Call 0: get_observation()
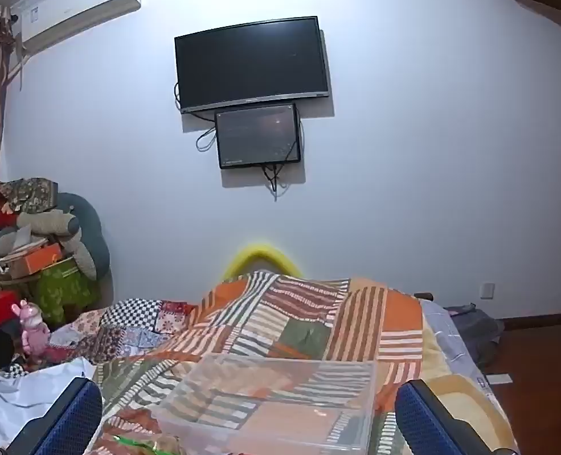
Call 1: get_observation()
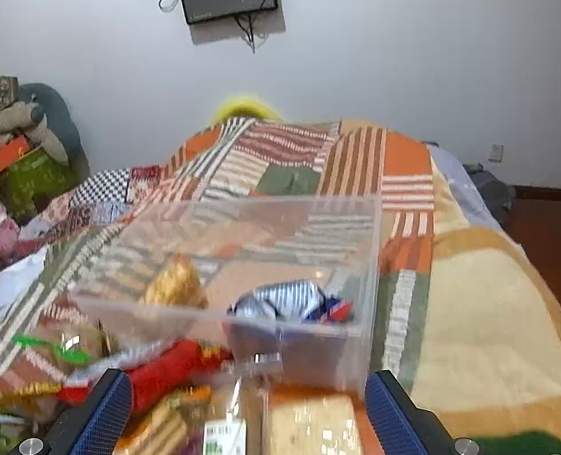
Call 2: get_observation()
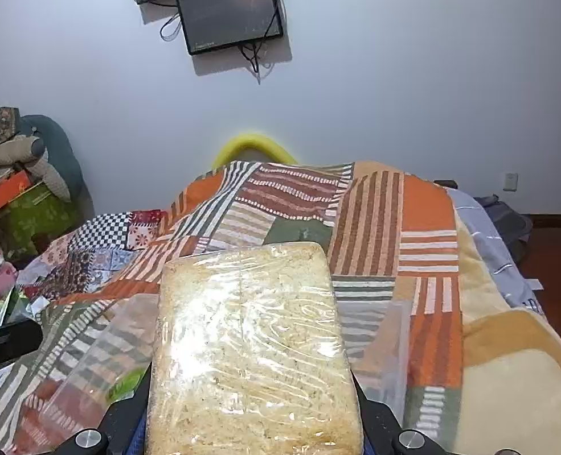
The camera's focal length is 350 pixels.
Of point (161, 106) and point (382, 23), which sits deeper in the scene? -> point (161, 106)
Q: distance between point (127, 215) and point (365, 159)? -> 1.02m
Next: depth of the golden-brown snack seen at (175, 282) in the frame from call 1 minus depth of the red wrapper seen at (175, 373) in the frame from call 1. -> 0.10m
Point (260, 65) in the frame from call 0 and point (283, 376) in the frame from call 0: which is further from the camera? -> point (260, 65) in the frame from call 0
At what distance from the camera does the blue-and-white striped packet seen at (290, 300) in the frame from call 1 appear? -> 0.24m
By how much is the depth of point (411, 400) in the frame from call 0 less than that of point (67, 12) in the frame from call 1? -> 1.18m
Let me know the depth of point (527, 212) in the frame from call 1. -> 1.53m
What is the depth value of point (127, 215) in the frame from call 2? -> 1.04m
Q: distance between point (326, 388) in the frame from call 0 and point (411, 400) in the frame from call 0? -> 0.39m
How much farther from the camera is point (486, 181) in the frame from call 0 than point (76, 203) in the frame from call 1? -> 0.57m
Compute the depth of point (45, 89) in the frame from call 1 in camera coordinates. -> 1.45m
